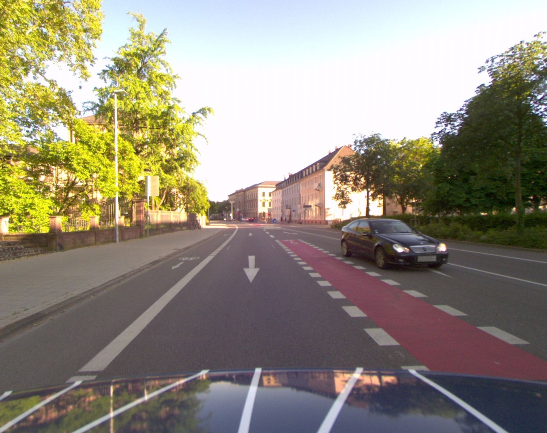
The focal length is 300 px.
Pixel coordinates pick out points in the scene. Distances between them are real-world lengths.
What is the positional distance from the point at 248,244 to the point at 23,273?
11.3 metres

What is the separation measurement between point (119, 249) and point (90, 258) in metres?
3.16

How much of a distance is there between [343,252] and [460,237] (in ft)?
37.2

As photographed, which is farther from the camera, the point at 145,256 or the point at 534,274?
the point at 145,256

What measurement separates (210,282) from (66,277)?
4.00 meters

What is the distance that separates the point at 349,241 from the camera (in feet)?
35.3

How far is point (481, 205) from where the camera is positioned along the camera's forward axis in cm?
2741

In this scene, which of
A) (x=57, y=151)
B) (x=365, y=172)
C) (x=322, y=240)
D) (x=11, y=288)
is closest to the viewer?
(x=11, y=288)

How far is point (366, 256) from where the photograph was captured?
9336 millimetres

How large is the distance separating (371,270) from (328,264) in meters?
1.60

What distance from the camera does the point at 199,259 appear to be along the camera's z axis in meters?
11.9

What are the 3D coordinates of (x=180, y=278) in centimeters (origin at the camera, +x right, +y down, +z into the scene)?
(-260, 172, 812)

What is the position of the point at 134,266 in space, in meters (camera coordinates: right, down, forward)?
(-4.65, 1.66, 9.70)

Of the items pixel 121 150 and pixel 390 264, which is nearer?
pixel 390 264

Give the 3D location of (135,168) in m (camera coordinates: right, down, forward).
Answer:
(-8.20, -2.79, 17.23)

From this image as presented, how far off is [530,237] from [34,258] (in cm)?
2144

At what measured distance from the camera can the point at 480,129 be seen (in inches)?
685

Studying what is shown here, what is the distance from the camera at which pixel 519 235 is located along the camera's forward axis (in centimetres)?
1541

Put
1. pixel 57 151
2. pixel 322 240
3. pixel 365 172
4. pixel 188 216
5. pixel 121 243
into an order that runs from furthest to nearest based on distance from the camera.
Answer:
pixel 188 216, pixel 365 172, pixel 322 240, pixel 121 243, pixel 57 151

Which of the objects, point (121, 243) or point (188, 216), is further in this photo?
point (188, 216)

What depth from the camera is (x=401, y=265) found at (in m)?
9.60

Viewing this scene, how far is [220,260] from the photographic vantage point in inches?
451

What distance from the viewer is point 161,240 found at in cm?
2033
